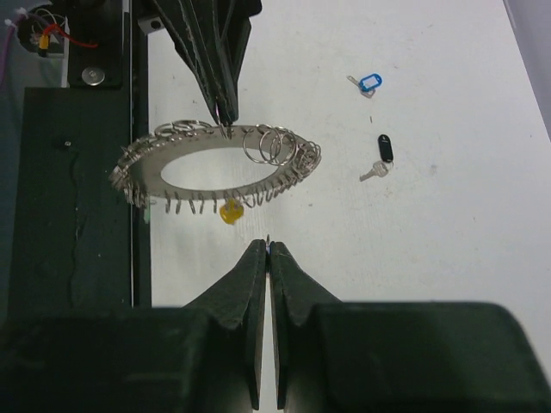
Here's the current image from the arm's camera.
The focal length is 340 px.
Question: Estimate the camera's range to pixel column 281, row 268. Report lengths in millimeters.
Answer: 107 millimeters

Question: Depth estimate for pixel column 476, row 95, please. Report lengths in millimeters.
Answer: 607 millimeters

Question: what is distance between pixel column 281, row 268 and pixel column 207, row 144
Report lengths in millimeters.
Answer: 111 millimeters

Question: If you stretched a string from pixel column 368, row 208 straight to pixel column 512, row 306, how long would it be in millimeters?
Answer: 265 millimeters

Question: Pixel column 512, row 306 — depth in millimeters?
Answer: 506 millimeters

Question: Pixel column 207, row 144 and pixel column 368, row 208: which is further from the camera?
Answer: pixel column 368, row 208

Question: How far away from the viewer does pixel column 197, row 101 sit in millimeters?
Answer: 500 millimeters

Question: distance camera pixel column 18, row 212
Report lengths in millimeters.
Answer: 411 millimeters

